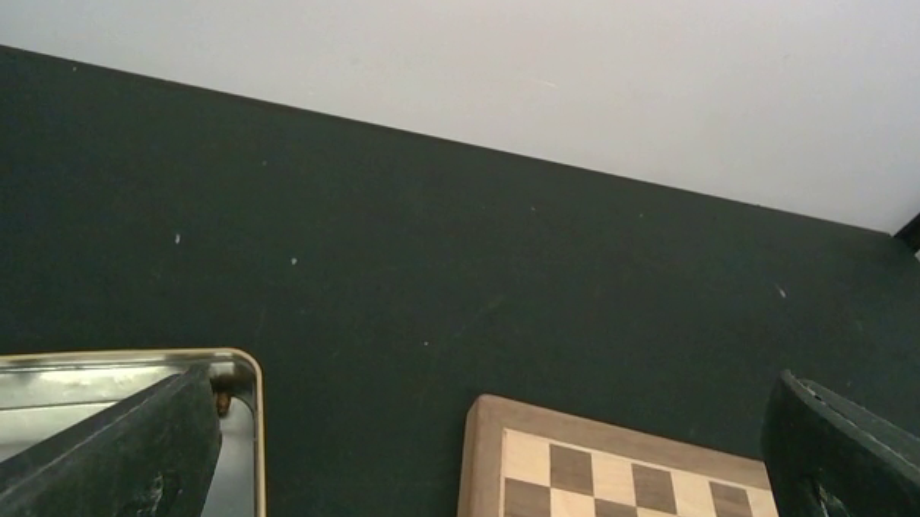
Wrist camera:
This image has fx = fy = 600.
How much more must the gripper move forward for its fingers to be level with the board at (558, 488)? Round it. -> That'd be 19 cm.
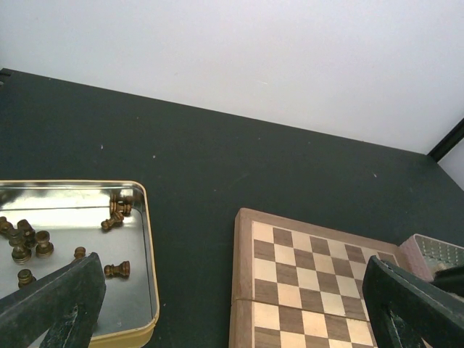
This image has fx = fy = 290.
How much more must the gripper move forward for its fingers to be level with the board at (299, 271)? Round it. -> That'd be 22 cm.
